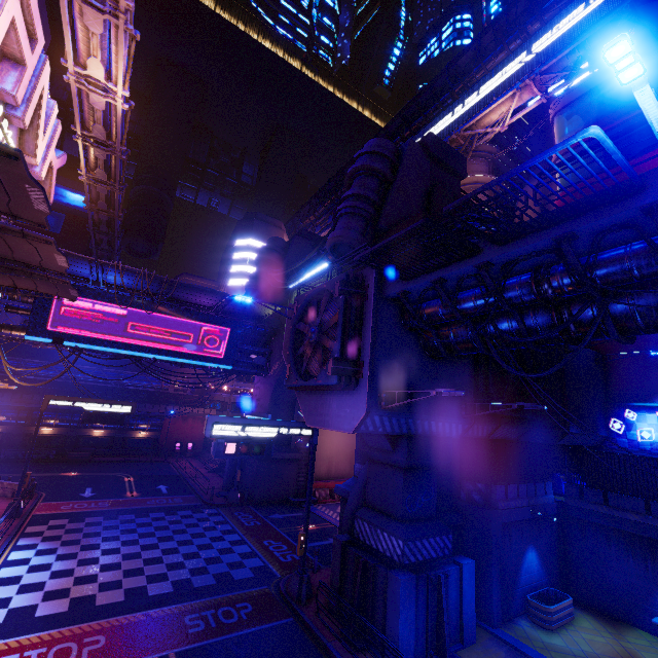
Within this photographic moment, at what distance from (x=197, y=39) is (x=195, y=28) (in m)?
2.05

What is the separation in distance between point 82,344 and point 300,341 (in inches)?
738

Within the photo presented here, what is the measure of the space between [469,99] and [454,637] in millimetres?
45059

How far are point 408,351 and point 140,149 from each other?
79.7 metres

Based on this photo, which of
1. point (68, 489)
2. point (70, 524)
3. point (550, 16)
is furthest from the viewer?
point (550, 16)

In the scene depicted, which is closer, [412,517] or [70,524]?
[412,517]

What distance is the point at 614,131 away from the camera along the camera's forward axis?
25391mm

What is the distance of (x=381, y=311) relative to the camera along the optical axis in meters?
12.1

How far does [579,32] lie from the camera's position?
89.3 feet

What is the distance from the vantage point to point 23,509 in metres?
21.0

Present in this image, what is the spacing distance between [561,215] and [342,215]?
13840 millimetres

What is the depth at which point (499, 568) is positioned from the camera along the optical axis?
44.9ft

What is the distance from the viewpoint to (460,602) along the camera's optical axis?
12.3 metres

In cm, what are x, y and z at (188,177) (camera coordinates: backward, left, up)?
(-7656, 3266, 3529)

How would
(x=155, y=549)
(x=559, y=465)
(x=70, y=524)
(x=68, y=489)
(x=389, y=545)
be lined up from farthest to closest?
1. (x=68, y=489)
2. (x=559, y=465)
3. (x=70, y=524)
4. (x=155, y=549)
5. (x=389, y=545)

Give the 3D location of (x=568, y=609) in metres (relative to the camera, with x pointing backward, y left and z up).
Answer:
(-13.98, -10.16, -11.91)

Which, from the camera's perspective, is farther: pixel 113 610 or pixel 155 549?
pixel 155 549

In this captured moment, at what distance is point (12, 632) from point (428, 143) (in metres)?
31.3

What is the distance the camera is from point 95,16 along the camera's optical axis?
14523mm

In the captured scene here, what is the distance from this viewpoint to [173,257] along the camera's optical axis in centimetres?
7919

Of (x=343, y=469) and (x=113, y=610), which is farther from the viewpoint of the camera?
(x=343, y=469)

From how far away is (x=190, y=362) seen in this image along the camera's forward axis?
2753cm

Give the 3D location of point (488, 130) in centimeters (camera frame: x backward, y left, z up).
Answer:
(-3584, -1742, 2167)
